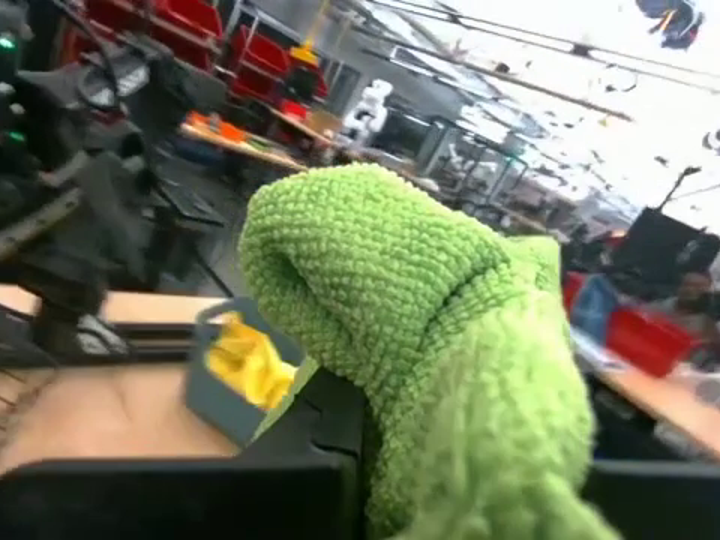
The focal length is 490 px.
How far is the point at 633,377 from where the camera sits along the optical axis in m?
2.018

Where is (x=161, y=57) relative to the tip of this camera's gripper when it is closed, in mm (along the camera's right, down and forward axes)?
(-222, -251, 407)

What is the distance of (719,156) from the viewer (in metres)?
3.928

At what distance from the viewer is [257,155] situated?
10.258 ft

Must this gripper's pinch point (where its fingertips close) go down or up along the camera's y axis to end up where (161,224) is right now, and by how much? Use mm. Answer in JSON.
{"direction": "up", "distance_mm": 231}

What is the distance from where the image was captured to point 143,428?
0.560m

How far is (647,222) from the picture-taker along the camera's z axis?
13.659ft

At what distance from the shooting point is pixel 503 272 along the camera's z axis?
3.32 inches

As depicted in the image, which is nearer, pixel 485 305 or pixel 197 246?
pixel 485 305

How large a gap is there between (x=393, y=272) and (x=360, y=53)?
5.731 meters

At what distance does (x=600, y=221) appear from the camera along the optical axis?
4.565m

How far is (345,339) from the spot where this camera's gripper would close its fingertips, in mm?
24

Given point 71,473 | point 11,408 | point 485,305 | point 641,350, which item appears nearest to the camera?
point 71,473

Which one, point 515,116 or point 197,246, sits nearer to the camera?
point 197,246

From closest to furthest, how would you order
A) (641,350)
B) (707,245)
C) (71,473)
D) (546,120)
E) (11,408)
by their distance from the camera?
(71,473) < (11,408) < (641,350) < (707,245) < (546,120)

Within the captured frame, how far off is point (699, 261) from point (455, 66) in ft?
9.767

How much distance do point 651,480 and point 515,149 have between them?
17.533 feet

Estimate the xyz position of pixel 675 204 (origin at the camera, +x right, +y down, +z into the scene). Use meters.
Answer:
(2.590, -0.536, 4.114)

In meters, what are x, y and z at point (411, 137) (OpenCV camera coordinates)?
(0.557, -1.452, 5.357)

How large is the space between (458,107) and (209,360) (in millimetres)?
5140

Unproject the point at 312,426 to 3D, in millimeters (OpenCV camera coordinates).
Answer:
(-6, 21, 65)

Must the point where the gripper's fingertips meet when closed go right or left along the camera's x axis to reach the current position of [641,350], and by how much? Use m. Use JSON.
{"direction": "right", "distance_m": 1.218}

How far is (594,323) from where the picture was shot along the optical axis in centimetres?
217.9

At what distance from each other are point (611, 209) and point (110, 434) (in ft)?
15.717

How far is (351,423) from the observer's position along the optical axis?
0.066 m

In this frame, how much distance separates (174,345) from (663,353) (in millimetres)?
2159

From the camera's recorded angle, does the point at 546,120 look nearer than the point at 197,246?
No
